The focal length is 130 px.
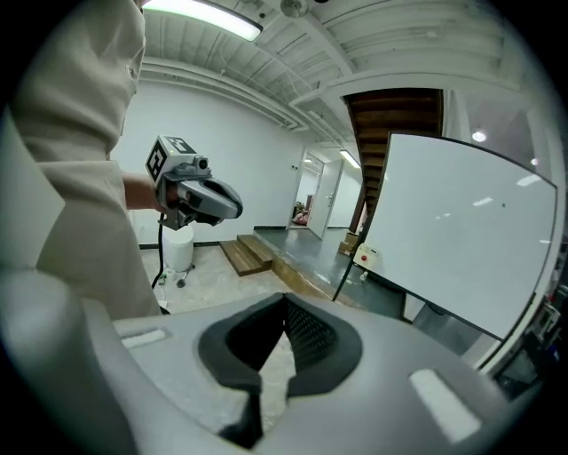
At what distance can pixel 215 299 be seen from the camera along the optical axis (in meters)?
1.192

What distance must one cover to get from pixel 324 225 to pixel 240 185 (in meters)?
2.106

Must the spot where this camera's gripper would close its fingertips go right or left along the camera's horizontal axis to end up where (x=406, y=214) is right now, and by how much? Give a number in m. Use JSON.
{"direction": "right", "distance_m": 0.673}

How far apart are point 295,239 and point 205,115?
105.99 inches

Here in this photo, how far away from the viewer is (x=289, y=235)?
2940mm

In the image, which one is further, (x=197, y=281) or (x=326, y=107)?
(x=326, y=107)

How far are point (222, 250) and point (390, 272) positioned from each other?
228.4 centimetres

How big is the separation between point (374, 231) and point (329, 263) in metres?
1.388

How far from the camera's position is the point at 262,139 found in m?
2.180

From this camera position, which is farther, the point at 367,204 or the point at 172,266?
the point at 367,204

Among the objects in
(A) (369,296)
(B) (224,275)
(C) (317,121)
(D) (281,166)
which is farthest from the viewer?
(D) (281,166)

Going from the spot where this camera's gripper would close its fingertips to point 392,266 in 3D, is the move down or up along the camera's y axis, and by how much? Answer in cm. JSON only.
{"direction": "down", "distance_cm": 17.6}

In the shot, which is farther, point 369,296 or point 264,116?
point 264,116

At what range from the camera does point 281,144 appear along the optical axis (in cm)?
247.0

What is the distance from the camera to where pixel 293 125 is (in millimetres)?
2253

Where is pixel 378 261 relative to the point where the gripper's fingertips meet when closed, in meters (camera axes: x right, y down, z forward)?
(0.567, 0.159, 0.591)

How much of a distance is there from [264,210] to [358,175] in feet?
13.572

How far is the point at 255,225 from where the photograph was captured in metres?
2.690

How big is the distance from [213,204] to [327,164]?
3756 mm

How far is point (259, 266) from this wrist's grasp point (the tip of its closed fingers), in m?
1.834

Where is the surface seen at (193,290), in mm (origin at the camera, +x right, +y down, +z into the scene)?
(-989, 686, 1195)

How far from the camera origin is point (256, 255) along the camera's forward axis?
1.959 metres

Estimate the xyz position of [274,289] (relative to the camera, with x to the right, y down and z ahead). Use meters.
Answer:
(-0.138, 0.788, 1.583)

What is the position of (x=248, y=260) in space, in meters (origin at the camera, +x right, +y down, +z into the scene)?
(-0.555, 0.507, 1.898)

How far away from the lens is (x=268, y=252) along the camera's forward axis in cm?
207.8

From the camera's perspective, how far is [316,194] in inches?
145.38

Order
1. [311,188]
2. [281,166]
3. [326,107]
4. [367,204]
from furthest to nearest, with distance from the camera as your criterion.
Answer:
1. [311,188]
2. [367,204]
3. [281,166]
4. [326,107]
